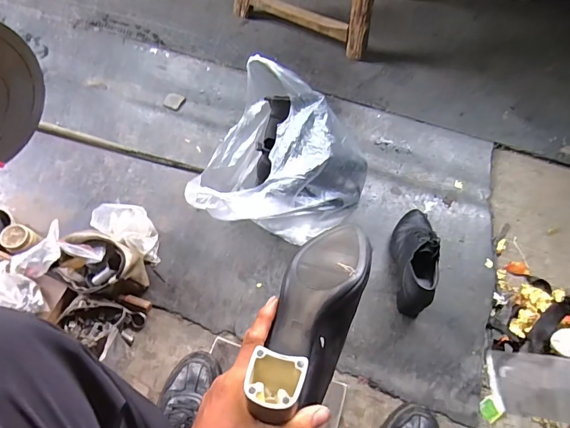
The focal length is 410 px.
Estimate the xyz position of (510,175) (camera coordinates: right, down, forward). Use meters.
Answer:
(0.491, -0.085, 0.890)

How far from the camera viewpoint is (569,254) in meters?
0.820

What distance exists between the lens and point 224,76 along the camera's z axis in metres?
0.972

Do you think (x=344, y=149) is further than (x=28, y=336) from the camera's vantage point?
Yes

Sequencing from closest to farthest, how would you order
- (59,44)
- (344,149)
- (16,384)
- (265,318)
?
(16,384)
(265,318)
(344,149)
(59,44)

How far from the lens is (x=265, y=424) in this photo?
1.116ft

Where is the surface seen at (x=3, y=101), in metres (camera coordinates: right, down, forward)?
(-0.300, -0.120, 0.436)

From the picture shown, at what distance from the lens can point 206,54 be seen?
1005 mm

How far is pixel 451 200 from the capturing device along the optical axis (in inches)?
33.95

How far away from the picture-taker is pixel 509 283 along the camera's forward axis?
78.7 centimetres

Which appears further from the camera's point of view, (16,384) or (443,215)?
(443,215)

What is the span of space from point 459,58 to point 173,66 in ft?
2.287

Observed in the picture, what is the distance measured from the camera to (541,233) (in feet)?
2.748

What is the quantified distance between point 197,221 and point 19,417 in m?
0.539

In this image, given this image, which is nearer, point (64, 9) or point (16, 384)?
point (16, 384)

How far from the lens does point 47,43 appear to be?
990 millimetres

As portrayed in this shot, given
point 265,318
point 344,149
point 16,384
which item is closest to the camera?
point 16,384

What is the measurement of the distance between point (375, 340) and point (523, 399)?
524 millimetres

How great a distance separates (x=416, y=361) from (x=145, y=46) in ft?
3.051

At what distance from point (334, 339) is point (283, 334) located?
0.169 feet

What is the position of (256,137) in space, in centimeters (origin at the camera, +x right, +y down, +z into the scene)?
(-5.6, -15.0, 79.9)

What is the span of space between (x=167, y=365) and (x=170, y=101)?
22.67 inches

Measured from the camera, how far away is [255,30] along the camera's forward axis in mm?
1032
